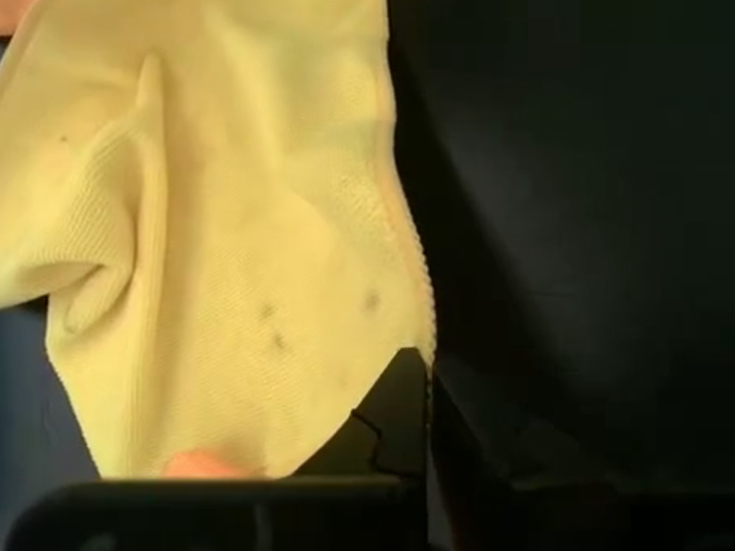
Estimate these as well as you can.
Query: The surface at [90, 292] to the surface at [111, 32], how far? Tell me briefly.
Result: The distance from the surface at [90, 292] to the surface at [111, 32] is 11.5 cm.
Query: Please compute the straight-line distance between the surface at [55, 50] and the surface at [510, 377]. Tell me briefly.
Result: The distance of the surface at [55, 50] from the surface at [510, 377] is about 23.7 cm.
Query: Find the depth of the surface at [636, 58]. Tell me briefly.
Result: From the viewpoint of this photo, the surface at [636, 58] is 16.4 cm away.
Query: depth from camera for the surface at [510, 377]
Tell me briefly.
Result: From where the picture was taken, the surface at [510, 377] is about 16.4 cm away.
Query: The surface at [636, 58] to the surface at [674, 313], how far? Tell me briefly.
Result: Taking depth into account, the surface at [636, 58] and the surface at [674, 313] are 8.2 cm apart.
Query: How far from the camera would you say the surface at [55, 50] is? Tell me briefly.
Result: In this image, the depth of the surface at [55, 50] is roughly 23.3 cm.
